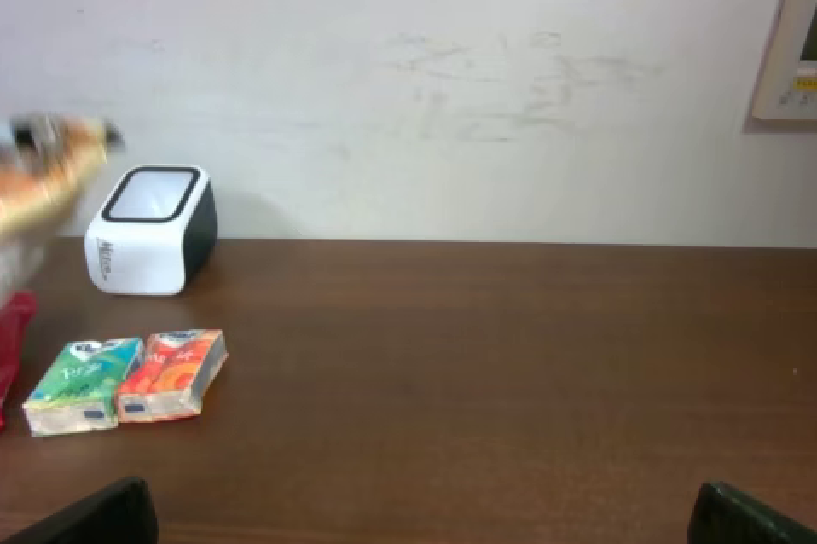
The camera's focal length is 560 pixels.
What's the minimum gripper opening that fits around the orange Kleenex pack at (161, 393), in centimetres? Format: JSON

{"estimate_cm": 5.8}

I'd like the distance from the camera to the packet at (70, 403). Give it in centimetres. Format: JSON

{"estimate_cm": 34.1}

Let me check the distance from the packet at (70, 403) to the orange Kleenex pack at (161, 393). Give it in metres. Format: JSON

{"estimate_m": 0.054}

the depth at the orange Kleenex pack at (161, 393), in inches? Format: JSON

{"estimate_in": 13.7}

